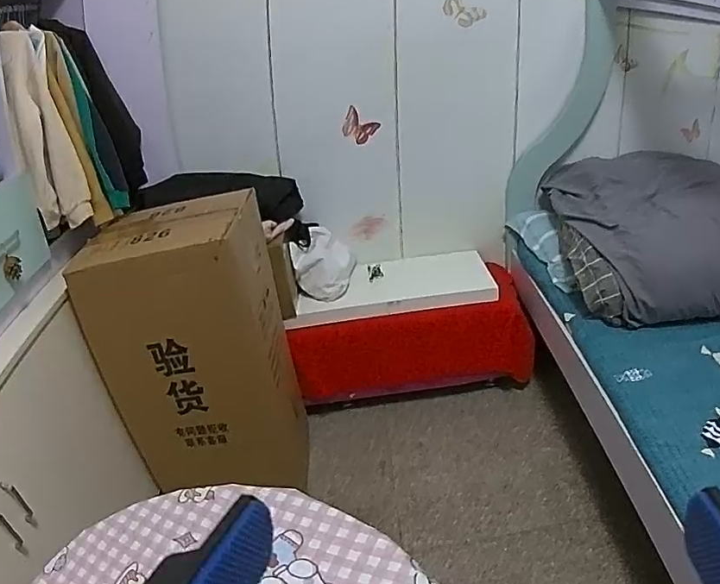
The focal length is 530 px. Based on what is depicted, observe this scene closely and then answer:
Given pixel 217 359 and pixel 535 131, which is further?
pixel 535 131

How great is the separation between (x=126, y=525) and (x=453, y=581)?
882 mm

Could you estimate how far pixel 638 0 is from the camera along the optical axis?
4.735 ft

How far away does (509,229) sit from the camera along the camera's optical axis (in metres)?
1.82

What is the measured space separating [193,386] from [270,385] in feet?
0.65

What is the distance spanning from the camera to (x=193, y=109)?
1.64 metres

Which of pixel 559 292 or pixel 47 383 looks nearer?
pixel 47 383

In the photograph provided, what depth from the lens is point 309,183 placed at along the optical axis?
178.2cm

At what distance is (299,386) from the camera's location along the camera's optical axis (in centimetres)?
164.9

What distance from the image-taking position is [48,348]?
3.436 feet

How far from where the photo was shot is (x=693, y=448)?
2.880 ft

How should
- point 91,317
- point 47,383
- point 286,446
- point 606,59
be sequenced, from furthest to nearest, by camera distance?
point 606,59
point 286,446
point 91,317
point 47,383

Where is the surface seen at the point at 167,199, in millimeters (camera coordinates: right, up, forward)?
(-584, 282, 1512)

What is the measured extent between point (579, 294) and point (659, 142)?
0.79 meters

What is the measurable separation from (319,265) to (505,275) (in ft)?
2.15

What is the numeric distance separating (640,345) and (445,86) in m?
1.02

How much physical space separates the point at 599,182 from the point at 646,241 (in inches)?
14.74

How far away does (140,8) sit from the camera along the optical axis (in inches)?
55.55

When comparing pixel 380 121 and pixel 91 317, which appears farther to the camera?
pixel 380 121

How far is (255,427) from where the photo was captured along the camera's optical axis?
1.34m

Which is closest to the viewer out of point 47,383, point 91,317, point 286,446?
point 47,383

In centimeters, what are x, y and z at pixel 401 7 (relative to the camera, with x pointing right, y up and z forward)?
(8.8, 90.5, 151.3)

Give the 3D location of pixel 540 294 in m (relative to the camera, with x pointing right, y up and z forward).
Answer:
(0.549, -0.003, 1.556)
